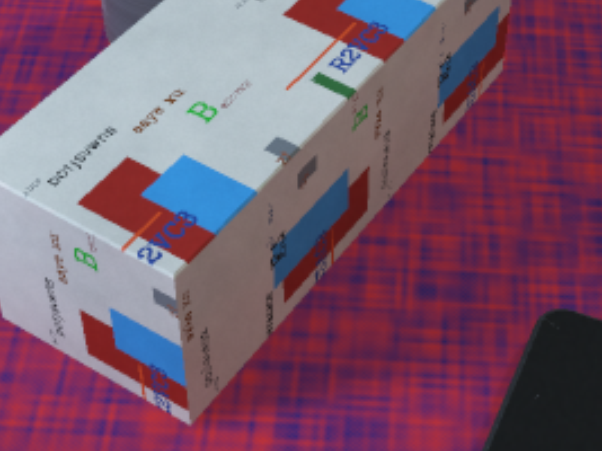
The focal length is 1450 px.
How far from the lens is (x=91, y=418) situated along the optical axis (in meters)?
0.462

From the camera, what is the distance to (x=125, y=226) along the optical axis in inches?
16.41

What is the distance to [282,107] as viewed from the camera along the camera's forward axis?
449mm

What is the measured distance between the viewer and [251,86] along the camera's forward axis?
1.493 feet
